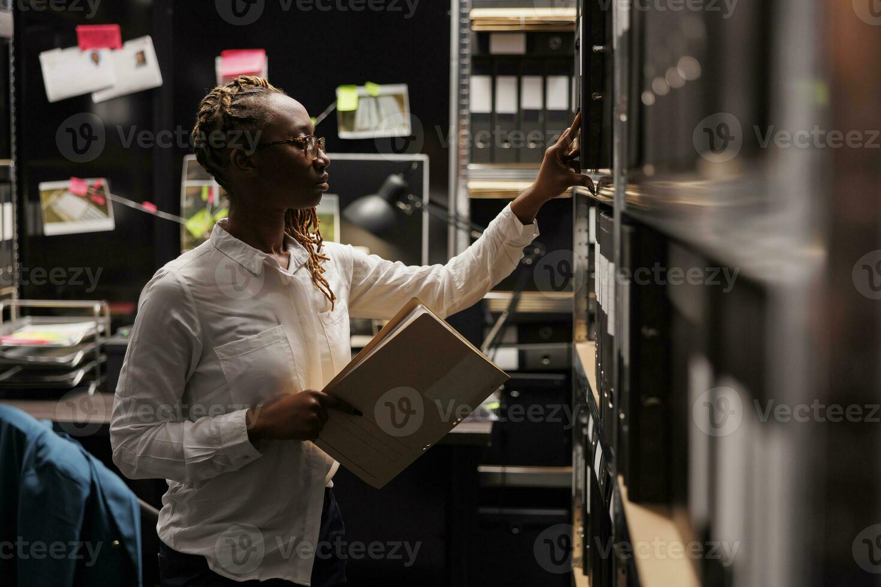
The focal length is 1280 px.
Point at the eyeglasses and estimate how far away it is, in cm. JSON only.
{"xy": [304, 141], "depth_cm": 207.0}
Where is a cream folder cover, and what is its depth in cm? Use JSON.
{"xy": [404, 394], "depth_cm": 205.8}
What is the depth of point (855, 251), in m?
1.194
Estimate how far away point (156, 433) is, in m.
2.026
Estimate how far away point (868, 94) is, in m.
1.194
